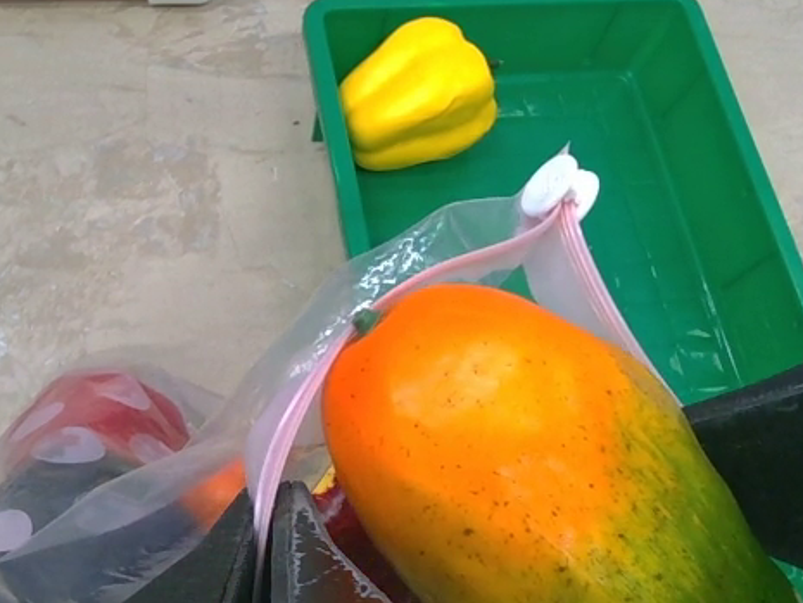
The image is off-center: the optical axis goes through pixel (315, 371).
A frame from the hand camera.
(1) Identify the yellow pepper and give its position relative to the camera as x, y, z in centimetres, using the axes x right, y up, z backward.
Solution: (5.6, 15.1, -40.3)
(2) Tell me the coordinates of the white slider in the camera's frame of reference, where the axes are x right, y up, z backward, in centimetres.
Solution: (5.2, 4.0, -15.8)
